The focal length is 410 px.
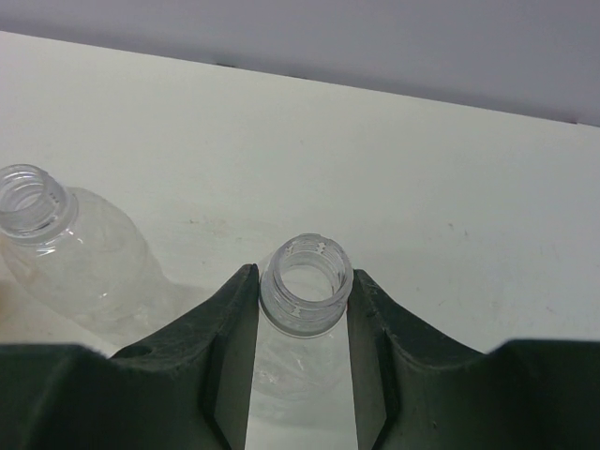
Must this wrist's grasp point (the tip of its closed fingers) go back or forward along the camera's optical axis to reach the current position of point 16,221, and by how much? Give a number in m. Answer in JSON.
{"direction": "forward", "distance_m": 0.020}

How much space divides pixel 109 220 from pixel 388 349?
0.576 feet

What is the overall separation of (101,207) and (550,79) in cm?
47.4

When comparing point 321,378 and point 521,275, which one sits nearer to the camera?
point 321,378

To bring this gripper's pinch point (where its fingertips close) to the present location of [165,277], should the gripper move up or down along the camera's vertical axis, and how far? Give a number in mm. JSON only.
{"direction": "down", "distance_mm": 29}

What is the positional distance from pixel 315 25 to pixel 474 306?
326 millimetres

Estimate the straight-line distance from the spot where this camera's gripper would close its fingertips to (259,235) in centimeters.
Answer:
24.6

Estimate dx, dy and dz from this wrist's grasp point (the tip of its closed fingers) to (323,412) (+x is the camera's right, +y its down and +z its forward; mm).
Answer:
(18, 133, 179)

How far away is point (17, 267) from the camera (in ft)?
0.66

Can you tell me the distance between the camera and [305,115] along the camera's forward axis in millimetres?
460

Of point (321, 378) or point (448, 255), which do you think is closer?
point (321, 378)

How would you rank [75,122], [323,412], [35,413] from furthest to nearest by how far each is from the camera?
[75,122] > [323,412] > [35,413]

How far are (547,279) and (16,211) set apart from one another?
0.43 m

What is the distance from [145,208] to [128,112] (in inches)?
4.85

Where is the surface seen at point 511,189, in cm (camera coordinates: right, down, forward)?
(23.2, -3.8, 43.8)

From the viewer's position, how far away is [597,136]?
1.580 feet

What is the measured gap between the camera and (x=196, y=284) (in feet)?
1.20

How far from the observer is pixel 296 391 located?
33.0cm

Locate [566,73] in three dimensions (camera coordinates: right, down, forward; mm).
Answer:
(293, -166, 434)

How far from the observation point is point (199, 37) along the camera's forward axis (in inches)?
18.22

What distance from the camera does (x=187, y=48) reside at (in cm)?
47.8

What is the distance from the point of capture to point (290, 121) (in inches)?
17.93

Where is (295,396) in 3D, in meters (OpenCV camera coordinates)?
(-0.003, 0.139, 0.330)

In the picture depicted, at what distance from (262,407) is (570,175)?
414 mm

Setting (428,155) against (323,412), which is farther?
(428,155)

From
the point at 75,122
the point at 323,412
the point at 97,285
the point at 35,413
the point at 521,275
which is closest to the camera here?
the point at 35,413

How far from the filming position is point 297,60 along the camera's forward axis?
47.2cm
